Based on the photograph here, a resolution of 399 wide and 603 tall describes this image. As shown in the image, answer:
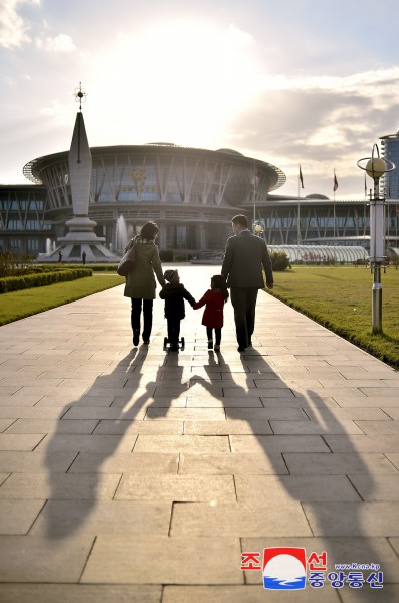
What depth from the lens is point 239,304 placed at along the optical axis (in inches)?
384

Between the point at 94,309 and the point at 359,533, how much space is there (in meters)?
14.7

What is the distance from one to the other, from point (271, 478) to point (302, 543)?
93cm

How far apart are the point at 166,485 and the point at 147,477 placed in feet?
0.65

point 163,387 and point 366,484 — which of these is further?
point 163,387

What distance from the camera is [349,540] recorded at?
10.4 feet

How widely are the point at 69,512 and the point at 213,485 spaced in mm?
945

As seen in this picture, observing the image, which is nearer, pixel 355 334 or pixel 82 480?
pixel 82 480

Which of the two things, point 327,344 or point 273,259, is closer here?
point 327,344

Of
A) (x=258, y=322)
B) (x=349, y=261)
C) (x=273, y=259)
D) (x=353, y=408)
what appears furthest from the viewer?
(x=349, y=261)

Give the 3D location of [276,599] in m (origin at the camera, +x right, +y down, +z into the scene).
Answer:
(0.34, 1.31, 2.69)

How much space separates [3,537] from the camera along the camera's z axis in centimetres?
321

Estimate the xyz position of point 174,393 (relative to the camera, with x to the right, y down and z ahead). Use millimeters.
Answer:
(-277, 1015, 6727)

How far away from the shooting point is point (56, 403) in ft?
20.3

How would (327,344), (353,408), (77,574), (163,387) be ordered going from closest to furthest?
1. (77,574)
2. (353,408)
3. (163,387)
4. (327,344)

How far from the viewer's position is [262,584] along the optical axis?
2812 mm

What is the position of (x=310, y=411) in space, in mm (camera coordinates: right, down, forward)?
(1067, 1062, 5883)

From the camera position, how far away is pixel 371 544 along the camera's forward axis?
313 centimetres

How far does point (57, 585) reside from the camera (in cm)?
276

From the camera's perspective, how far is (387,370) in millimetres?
7902

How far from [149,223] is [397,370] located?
4.65m

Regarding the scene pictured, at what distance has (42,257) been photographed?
7612 centimetres

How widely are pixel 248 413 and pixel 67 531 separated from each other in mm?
2824
